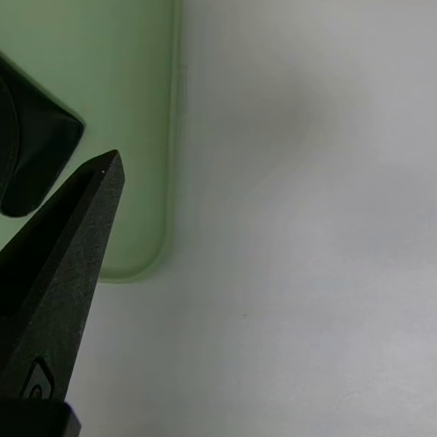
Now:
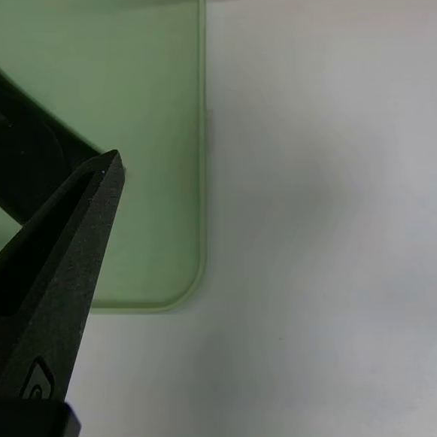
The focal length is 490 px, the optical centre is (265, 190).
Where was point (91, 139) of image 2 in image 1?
[46, 86]
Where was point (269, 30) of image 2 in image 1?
out of view
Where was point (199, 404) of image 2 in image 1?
[159, 374]
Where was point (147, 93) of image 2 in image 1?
[112, 38]
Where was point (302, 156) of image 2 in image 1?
[282, 127]
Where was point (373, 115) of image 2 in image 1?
[362, 89]
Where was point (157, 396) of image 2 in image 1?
[115, 364]
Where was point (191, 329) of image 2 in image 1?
[153, 300]
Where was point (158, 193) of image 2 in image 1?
[122, 154]
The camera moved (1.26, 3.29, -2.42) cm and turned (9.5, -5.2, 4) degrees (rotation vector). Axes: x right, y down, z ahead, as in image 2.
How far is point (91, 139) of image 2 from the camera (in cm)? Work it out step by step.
In image 1: (46, 86)
Lens distortion: small
With the camera's turn undone = (46, 86) rotated by (-9.5, 5.2, -4) degrees = (97, 184)
Shift in y = 184 - 139 = 45 px
Pixels from centre = 184 - 190 = -6 px
Depth = (focal length * move down - pixels from centre * move ahead) / shift = (490 * 3.29 - (-6) * (-2.42)) / 45 = (1612.1 - 14.52) / 45 = 1597.58 / 45 = 35.5 cm
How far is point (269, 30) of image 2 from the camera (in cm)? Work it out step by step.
In image 1: out of view, so can't triangulate
Estimated depth: about 35.3 cm
